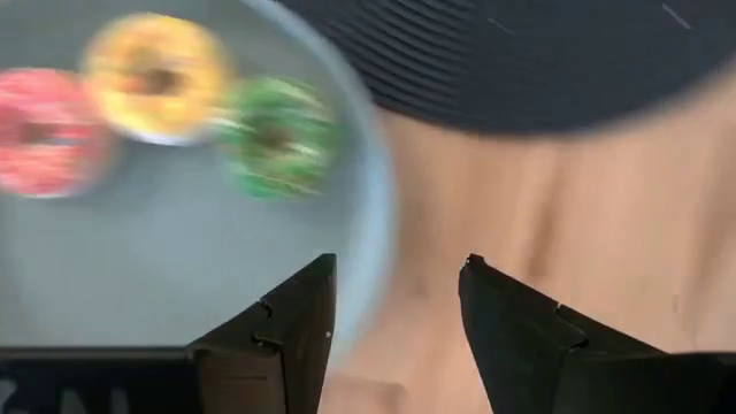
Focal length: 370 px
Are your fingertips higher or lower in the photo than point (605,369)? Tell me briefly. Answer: The fingertips are higher in the photo.
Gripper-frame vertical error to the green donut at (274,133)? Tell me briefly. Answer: It's 3 centimetres up in the gripper's frame.
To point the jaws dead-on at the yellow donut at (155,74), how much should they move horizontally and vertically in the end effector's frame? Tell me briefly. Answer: Move 9 centimetres to the left and 6 centimetres up.
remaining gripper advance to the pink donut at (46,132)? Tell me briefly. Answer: That'd be 5 centimetres.
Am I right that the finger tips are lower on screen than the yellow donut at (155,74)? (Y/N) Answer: Y.
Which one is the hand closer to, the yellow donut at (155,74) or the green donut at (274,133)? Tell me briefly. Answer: Should be the green donut.
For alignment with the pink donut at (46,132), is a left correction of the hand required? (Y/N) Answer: Y.
